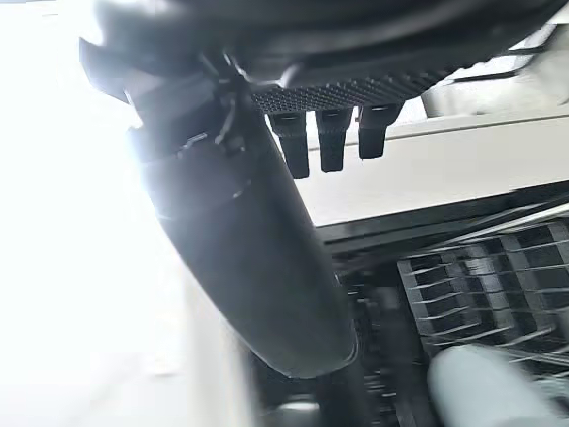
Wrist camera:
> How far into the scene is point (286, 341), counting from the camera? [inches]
3.0 inches
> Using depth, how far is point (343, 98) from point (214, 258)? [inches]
2.0 inches
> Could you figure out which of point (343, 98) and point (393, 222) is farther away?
point (393, 222)
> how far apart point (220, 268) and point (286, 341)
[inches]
1.1 inches
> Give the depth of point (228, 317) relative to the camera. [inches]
2.9 inches
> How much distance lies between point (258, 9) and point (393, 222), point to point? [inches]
14.5 inches
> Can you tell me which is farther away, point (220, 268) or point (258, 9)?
point (220, 268)
